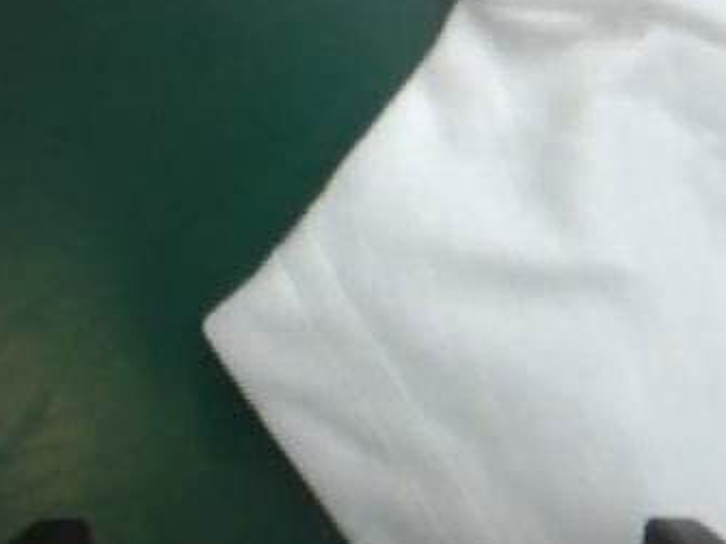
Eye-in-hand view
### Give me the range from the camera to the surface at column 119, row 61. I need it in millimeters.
approx. 144 mm

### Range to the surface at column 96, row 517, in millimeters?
approx. 154 mm

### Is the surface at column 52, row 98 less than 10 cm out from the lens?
no

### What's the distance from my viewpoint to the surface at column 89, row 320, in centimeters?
approx. 14.9 cm

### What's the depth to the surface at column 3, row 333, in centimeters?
approx. 15.1 cm

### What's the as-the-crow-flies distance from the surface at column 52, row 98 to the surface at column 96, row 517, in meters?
approx. 0.060 m

